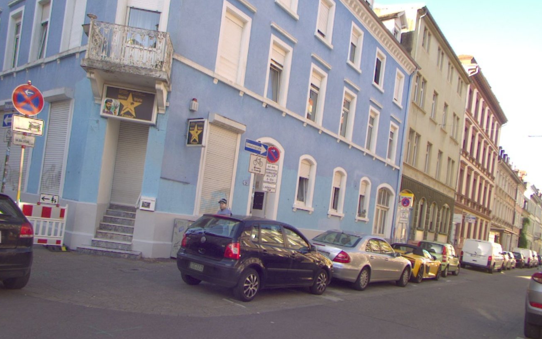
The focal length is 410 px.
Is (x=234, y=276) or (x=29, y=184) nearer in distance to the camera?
(x=234, y=276)

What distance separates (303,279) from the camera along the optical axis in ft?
26.9

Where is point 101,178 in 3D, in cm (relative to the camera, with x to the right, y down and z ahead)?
(-440, 23, 1039)

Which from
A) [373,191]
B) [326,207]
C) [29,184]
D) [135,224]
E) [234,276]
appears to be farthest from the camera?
[373,191]

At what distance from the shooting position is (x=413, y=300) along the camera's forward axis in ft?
33.9

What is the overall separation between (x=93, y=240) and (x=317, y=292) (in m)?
5.68

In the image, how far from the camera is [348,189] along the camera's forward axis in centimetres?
1887

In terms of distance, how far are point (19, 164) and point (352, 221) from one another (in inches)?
545

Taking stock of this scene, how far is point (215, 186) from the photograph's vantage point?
39.5 feet

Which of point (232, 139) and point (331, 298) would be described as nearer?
point (331, 298)

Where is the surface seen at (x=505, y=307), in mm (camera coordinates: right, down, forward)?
(6616, 3753, 11439)

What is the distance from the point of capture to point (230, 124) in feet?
39.8

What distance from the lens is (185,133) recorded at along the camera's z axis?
36.5 ft

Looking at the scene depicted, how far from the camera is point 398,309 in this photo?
8.47 m

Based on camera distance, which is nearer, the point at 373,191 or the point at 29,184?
the point at 29,184

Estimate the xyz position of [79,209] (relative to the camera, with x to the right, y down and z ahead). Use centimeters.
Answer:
(-484, 96, 1007)

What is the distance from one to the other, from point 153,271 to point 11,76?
32.3 feet

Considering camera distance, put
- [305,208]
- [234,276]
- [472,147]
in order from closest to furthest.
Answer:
[234,276]
[305,208]
[472,147]

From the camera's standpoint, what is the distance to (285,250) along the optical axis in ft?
25.8

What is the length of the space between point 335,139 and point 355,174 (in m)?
2.48

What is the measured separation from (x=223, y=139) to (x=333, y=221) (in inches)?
300

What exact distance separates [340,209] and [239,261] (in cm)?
1233

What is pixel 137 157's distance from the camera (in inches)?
457
